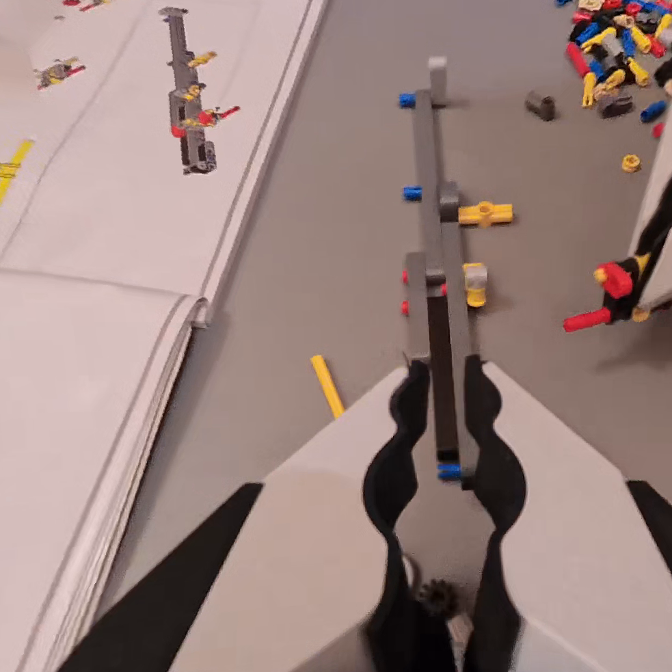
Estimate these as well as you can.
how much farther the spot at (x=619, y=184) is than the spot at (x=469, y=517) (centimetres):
7.2
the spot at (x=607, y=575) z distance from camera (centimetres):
6.7
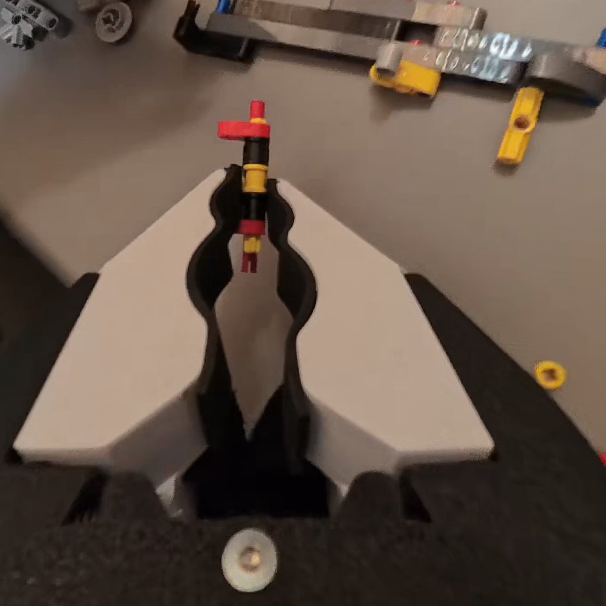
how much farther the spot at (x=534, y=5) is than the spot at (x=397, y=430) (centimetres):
8.3
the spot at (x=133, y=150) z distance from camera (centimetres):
19.1
